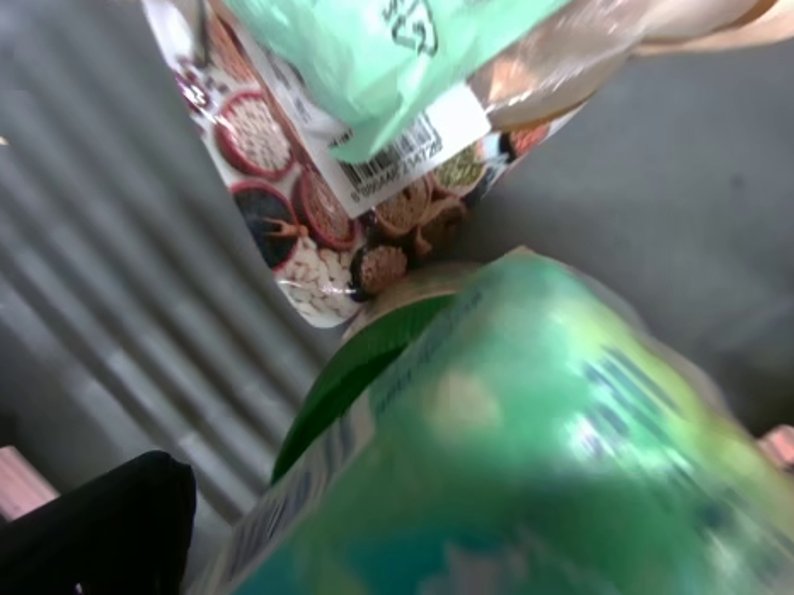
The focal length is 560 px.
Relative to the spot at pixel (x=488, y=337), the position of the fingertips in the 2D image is lower.
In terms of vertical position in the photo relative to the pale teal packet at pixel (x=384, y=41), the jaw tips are further down.
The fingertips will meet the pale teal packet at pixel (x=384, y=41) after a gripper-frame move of 11 millimeters to the left, 69 millimeters up and 35 millimeters forward.
